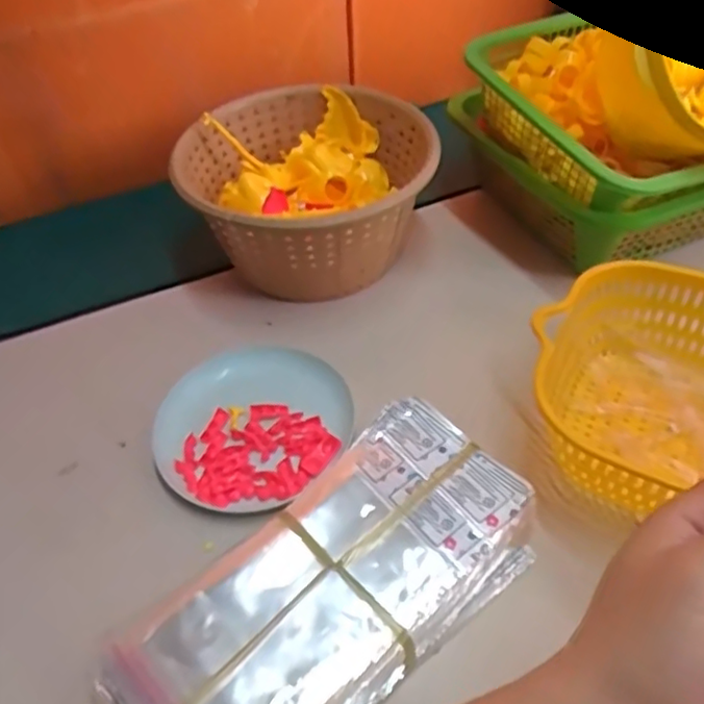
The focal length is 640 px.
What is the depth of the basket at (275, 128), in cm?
61.4
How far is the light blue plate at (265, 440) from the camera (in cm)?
49.1
